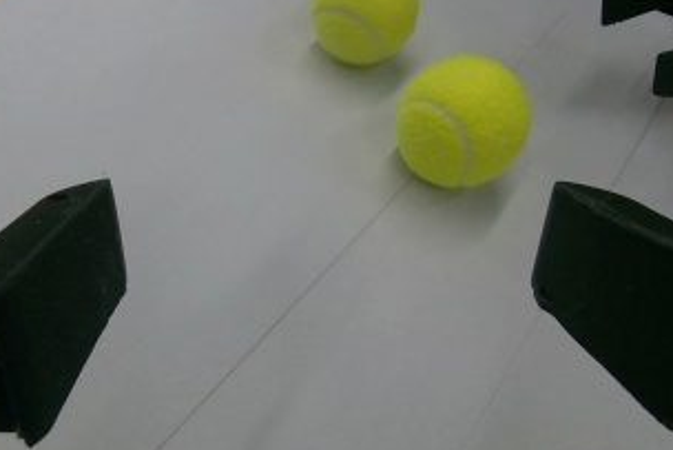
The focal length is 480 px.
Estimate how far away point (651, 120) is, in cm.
32.0
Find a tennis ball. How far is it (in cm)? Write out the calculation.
Location: (366, 9)
Opposite edges: (313, 22), (415, 22)
Size in the image = 415 - 313 = 102 px
Real size ≈ 6.1 cm
Depth = focal length × real size / size in the image = 480 × 6.1 / 102 = 28.7 cm
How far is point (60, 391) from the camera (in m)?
0.076
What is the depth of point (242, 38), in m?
0.324
